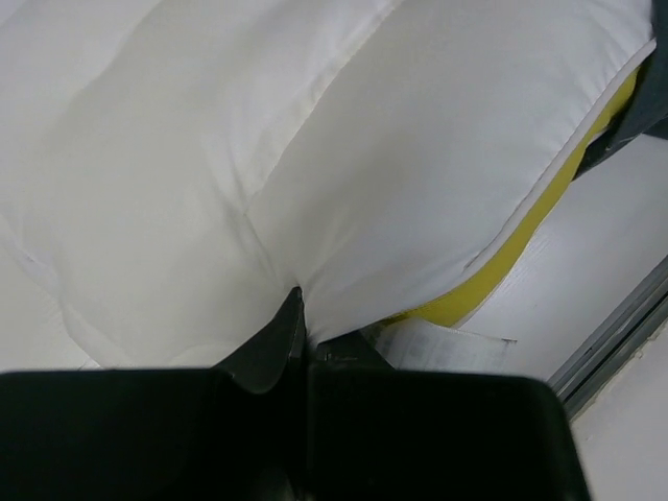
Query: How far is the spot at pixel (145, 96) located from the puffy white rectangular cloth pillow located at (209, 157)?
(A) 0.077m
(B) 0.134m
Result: A
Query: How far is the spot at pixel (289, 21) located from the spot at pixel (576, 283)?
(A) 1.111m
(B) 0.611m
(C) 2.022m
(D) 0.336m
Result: D
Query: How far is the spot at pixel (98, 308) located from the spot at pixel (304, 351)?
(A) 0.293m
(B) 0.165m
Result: A
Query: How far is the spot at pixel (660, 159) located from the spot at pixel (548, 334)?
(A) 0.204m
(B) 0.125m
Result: A
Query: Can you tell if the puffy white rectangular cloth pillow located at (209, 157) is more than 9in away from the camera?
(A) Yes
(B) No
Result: A
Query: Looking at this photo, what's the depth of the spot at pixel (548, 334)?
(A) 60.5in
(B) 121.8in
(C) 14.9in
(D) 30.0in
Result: C
